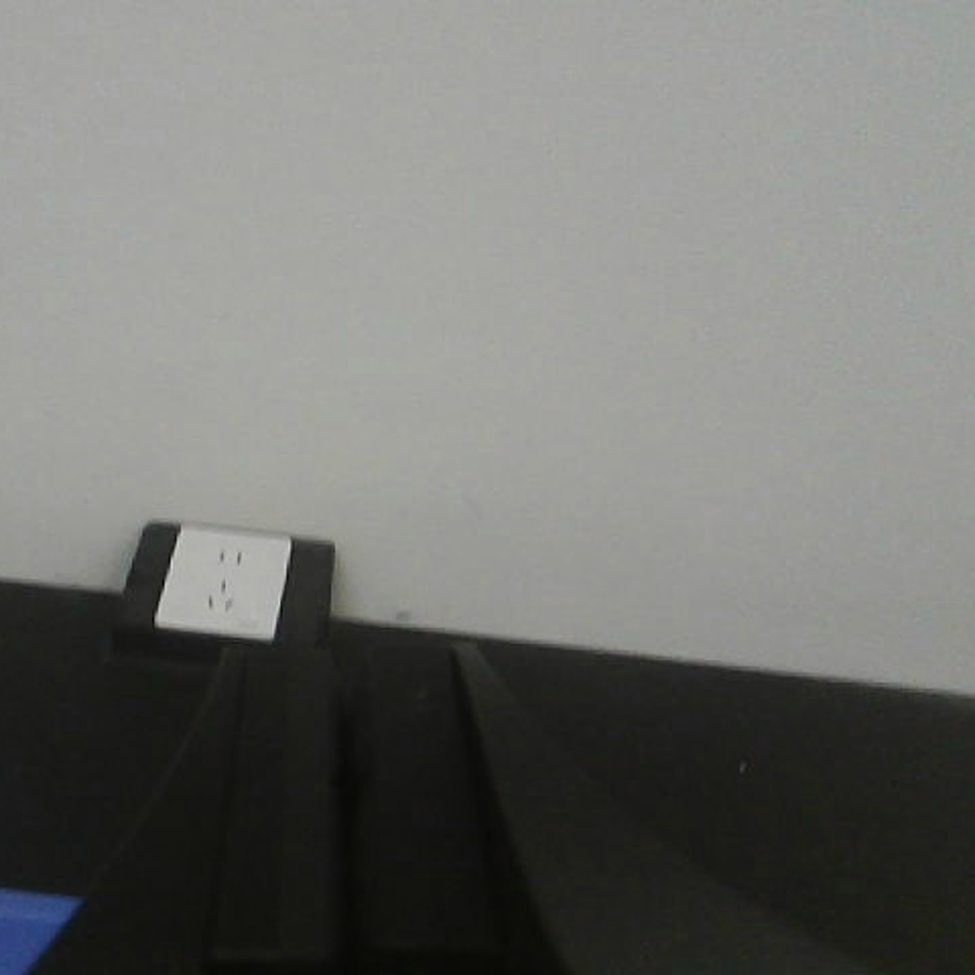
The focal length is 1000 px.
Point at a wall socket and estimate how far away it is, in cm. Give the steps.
Position in the image: (222, 590)
Edges: (167, 576), (282, 589)
Size in pixels = √((282 − 167)² + (589 − 576)²) = 116 px
Physical size ≈ 8.5 cm
Distance = focal length × physical size / size in pixels = 1000 × 8.5 / 116 = 73.3 cm
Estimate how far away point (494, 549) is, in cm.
76.6
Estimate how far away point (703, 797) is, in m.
0.62
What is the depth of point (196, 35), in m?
0.68
